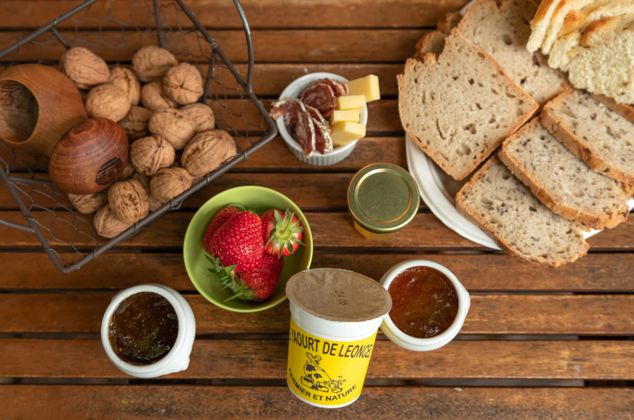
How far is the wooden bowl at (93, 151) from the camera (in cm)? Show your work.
Edges: (49, 157), (128, 157)
Actual size ≈ 5.7 cm
Size in the image = 128 - 49 = 79 px
Focal length ≈ 640 px
Depth = focal length × actual size / size in the image = 640 × 5.7 / 79 = 46.2 cm
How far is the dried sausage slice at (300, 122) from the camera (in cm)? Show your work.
Edges: (274, 103), (315, 151)
Actual size ≈ 5.0 cm
Size in the image = √((315 - 274)² + (151 - 103)²) = 63 px
Depth = focal length × actual size / size in the image = 640 × 5.0 / 63 = 50.8 cm
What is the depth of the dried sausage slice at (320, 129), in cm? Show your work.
Edges: (315, 108), (325, 154)
Actual size ≈ 3.8 cm
Size in the image = √((325 - 315)² + (154 - 108)²) = 47 px
Depth = focal length × actual size / size in the image = 640 × 3.8 / 47 = 51.7 cm
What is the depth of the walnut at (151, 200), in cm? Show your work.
Edges: (135, 171), (156, 209)
Actual size ≈ 3.5 cm
Size in the image = √((156 - 135)² + (209 - 171)²) = 43 px
Depth = focal length × actual size / size in the image = 640 × 3.5 / 43 = 52.1 cm
